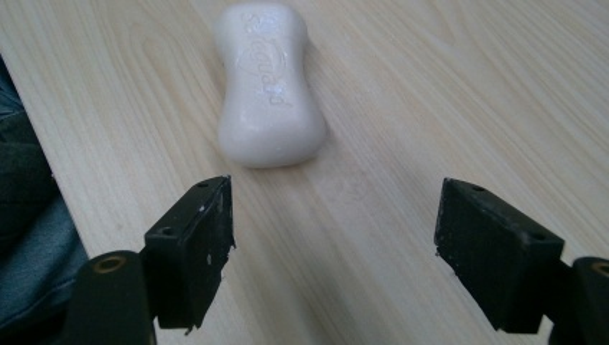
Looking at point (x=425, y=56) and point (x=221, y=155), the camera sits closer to point (x=221, y=155).
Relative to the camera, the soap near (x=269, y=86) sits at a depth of 6 inches.
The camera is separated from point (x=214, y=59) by 7 inches.
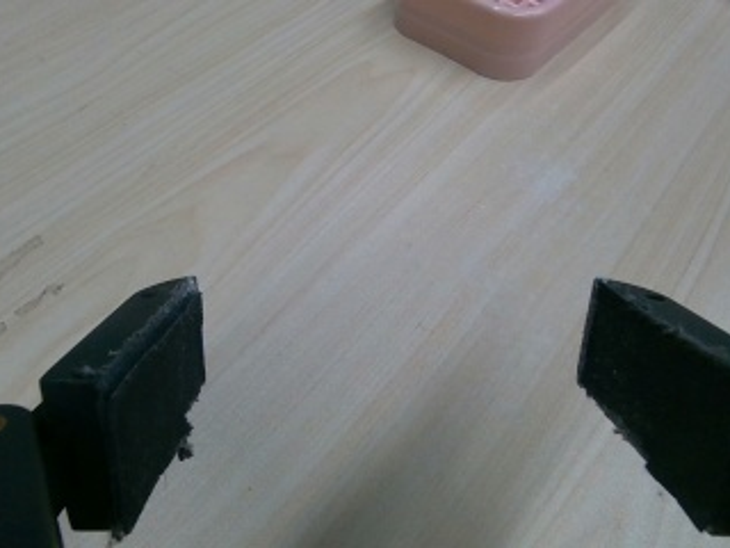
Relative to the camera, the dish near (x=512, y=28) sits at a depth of 9 inches.
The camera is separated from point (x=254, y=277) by 8 inches.
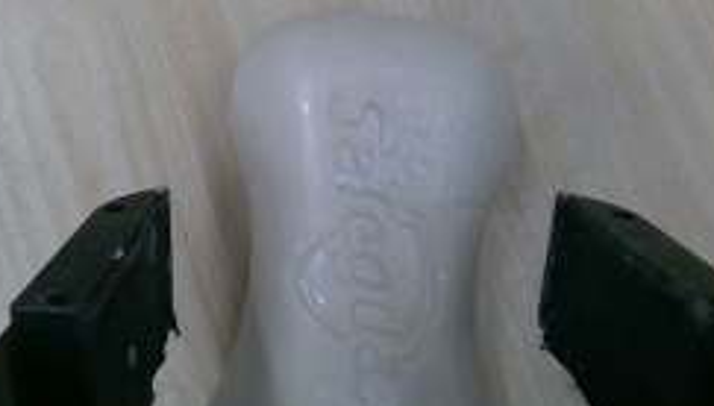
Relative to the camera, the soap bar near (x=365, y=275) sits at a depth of 4 inches.
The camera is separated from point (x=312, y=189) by 4 inches.
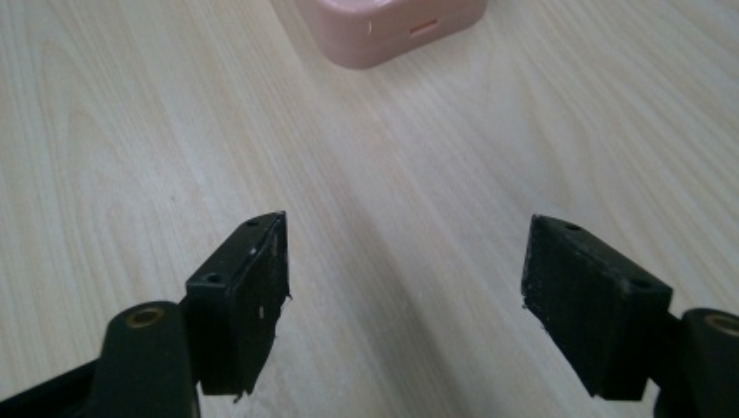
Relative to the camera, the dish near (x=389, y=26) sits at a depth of 6 inches.
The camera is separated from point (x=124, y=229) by 6 inches.
